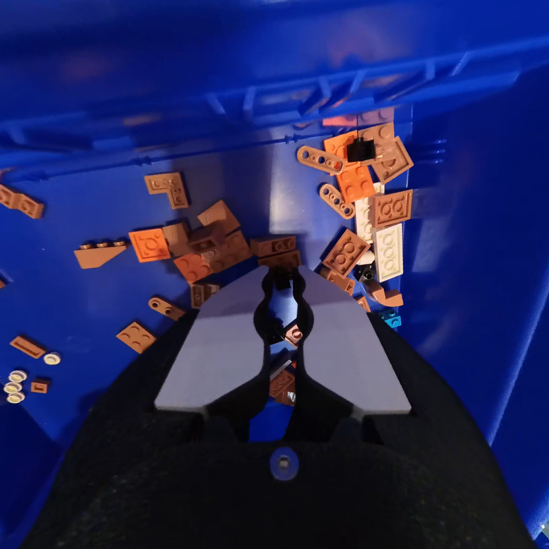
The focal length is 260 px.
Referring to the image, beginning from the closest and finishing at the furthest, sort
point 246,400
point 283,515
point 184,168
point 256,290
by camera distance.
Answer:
point 283,515, point 246,400, point 256,290, point 184,168

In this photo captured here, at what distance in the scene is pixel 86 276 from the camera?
0.466 feet

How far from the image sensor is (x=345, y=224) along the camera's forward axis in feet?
0.473

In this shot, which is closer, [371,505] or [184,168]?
[371,505]

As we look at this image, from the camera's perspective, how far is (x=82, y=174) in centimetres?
12.3

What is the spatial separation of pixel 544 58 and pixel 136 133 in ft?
0.356

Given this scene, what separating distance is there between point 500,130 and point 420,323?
0.100 m

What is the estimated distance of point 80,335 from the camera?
15.6 centimetres

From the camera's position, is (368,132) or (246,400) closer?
(246,400)

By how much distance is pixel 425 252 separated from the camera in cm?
13.2

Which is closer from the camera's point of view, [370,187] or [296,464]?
[296,464]

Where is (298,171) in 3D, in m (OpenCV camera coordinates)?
(0.013, -0.051, 0.131)

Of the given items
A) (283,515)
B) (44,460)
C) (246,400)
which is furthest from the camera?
(44,460)

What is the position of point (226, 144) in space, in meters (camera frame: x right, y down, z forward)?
(-0.022, -0.060, 0.123)

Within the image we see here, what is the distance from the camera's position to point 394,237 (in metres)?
0.141

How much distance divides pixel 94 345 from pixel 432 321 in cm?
19.9

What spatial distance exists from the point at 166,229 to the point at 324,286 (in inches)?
3.26

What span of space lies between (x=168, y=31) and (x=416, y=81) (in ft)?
0.180

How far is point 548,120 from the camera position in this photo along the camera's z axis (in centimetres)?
7.0

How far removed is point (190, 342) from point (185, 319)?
0.47 inches

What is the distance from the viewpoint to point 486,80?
0.073 meters

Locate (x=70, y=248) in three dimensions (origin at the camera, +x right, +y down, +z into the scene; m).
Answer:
(-0.104, -0.013, 0.136)

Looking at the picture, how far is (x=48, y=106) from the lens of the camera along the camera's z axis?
0.174 feet
